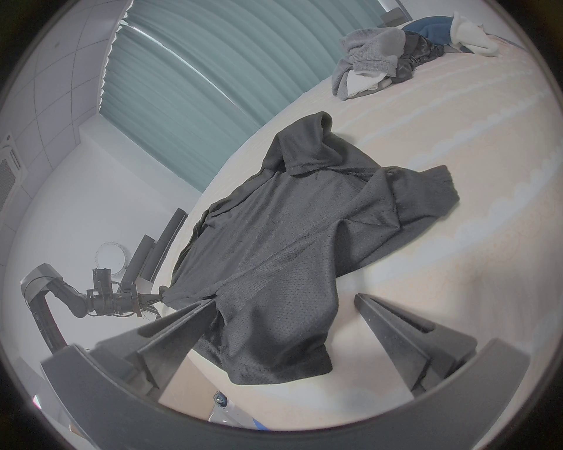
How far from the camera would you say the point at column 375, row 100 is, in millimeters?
191

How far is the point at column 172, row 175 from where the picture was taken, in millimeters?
2167

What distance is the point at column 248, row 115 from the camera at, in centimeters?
138.7

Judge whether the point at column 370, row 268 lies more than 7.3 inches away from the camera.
No.

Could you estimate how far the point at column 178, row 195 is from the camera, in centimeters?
221.9

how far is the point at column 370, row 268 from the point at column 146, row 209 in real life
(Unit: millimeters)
2868

